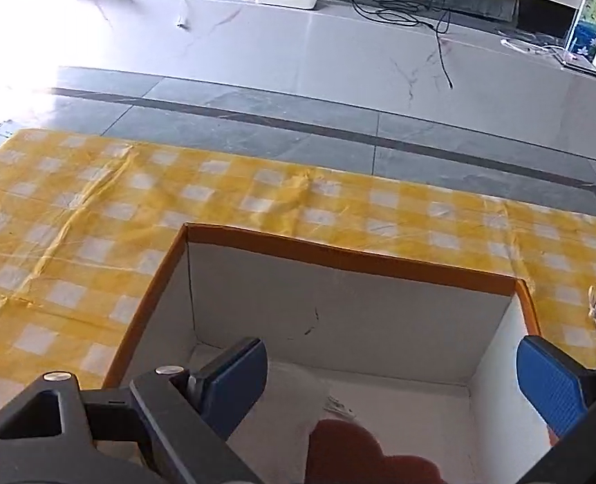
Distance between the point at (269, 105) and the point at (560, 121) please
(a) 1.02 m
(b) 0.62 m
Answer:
(a) 1.02 m
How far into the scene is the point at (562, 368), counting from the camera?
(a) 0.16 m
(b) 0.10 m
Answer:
(b) 0.10 m
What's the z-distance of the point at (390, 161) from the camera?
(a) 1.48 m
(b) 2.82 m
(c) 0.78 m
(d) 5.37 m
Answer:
(a) 1.48 m
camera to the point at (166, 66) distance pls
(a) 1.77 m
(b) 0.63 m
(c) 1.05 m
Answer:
(a) 1.77 m
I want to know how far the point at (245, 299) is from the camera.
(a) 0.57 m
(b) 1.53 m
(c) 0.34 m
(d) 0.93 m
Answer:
(c) 0.34 m
